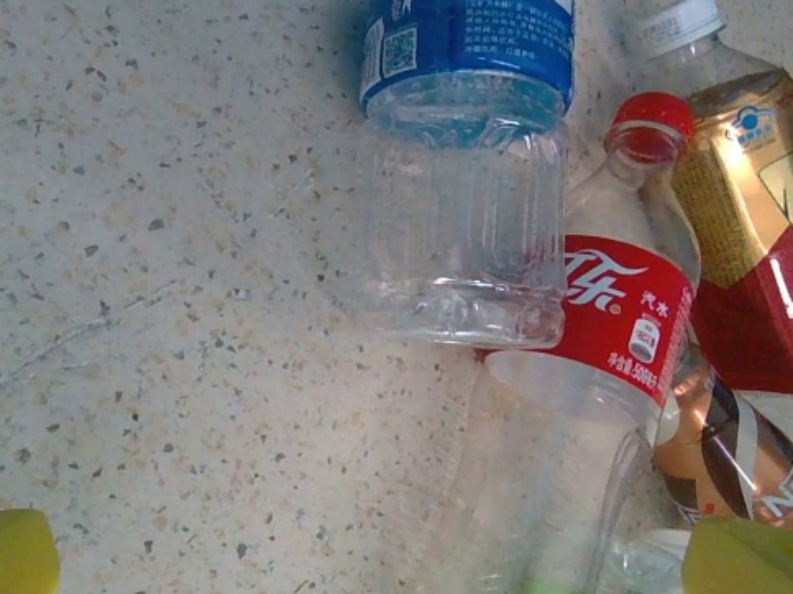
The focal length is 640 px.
### Considering only the blue-labelled bottle seen at (467, 82) and the brown bottle seen at (726, 461), is the blue-labelled bottle seen at (467, 82) in the foreground or the background?
the foreground

### Of the brown bottle seen at (726, 461) or the blue-labelled bottle seen at (467, 82), which would a left-moving sweep hit last?
the blue-labelled bottle

### In the OpenGL convention, where the camera looks down the negative z axis, which object has a z value nearer to zero, the brown bottle seen at (726, 461) or the blue-labelled bottle seen at (467, 82)?
the blue-labelled bottle

### If the camera rolled a half turn around its lens axis, which side of the image would the brown bottle seen at (726, 461) be on, left or right?
left

